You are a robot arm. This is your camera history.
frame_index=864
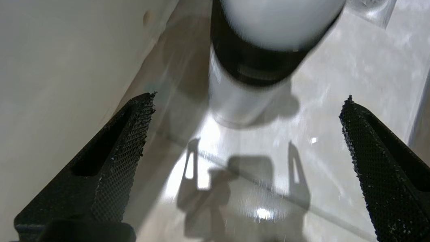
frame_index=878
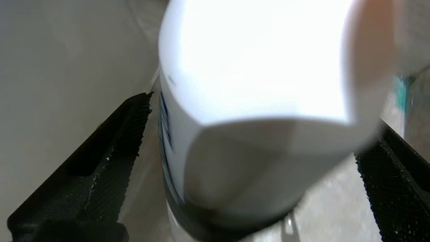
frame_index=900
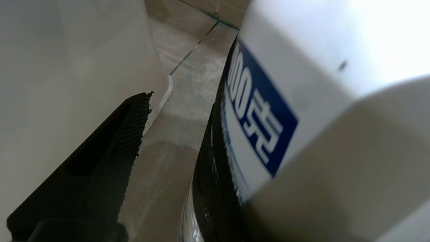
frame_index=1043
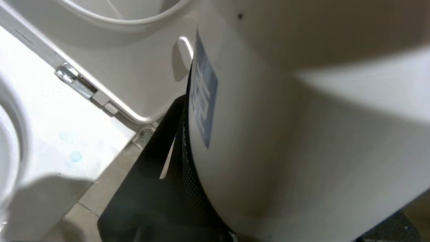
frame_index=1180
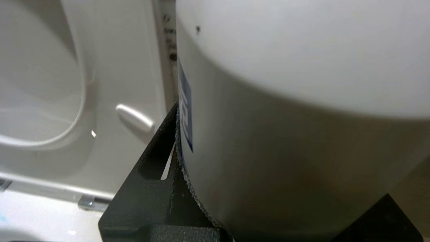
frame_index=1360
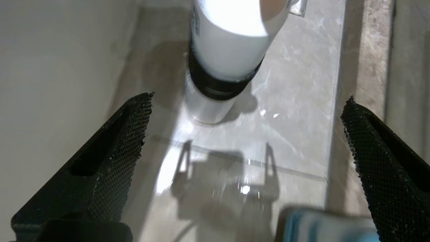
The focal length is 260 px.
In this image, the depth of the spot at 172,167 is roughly 13 inches.
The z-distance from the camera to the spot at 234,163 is 14 inches.
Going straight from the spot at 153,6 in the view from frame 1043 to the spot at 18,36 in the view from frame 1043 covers 7 inches.
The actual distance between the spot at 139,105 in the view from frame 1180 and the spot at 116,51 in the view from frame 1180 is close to 2 inches.
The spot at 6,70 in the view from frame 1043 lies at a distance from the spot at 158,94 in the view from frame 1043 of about 7 inches.
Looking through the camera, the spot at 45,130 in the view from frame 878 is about 8 inches away.
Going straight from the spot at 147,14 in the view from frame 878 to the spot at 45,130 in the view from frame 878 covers 10 inches.
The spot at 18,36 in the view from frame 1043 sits 13 inches from the camera.
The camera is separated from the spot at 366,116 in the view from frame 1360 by 4 inches.
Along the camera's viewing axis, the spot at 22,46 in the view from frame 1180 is 11 inches out.
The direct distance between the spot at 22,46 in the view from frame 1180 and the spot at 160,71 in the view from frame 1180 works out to 6 inches.
